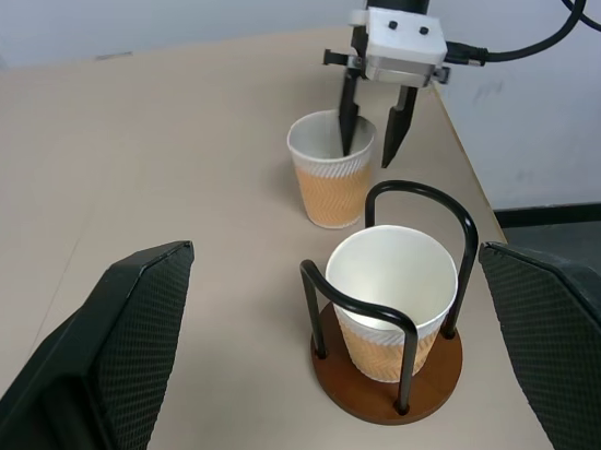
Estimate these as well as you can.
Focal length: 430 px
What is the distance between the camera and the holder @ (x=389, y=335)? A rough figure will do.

22 centimeters

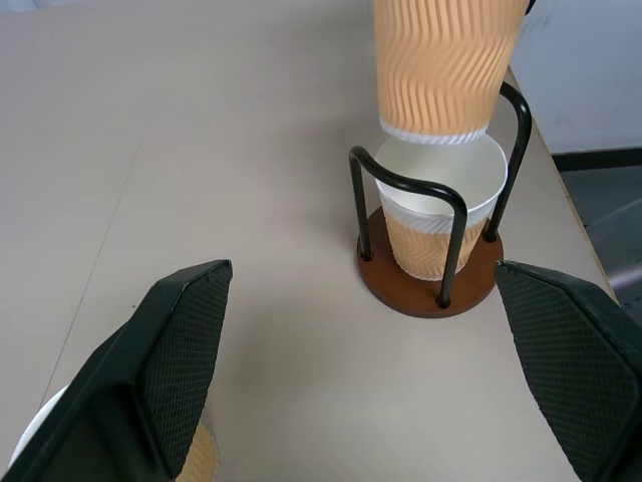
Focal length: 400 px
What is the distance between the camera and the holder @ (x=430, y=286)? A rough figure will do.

27 centimeters

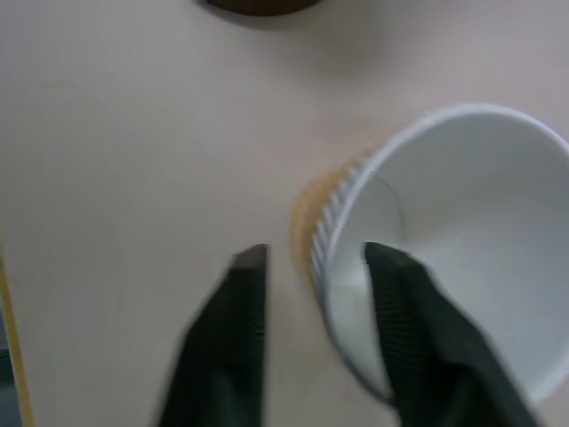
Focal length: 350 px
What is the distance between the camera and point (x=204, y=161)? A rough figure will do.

15 centimeters

